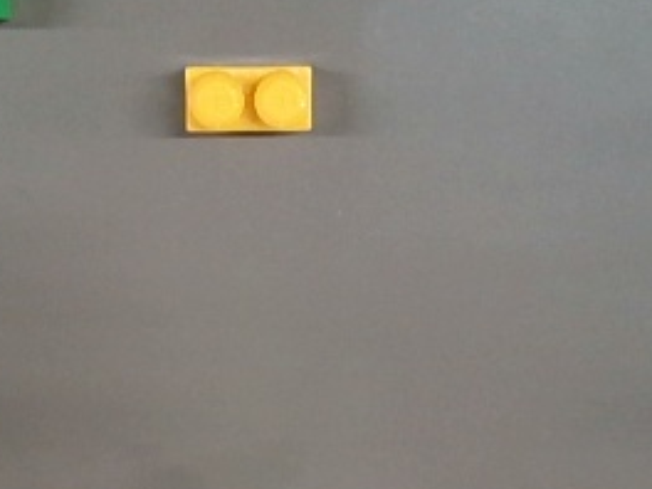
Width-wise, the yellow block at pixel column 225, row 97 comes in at 3 centimeters.
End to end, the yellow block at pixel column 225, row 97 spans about 6 centimeters.
